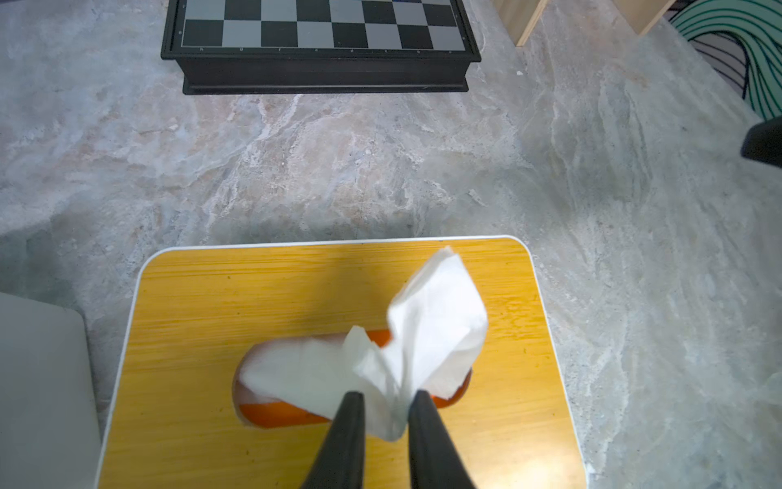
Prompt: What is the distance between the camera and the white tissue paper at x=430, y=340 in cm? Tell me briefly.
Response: Estimated at 9.2 cm.

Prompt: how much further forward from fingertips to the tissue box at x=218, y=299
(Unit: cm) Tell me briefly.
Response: 4.7 cm from the fingertips.

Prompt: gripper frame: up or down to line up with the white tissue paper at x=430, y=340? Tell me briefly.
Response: It's up in the gripper's frame.

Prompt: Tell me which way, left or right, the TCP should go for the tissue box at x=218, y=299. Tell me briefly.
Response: Left.

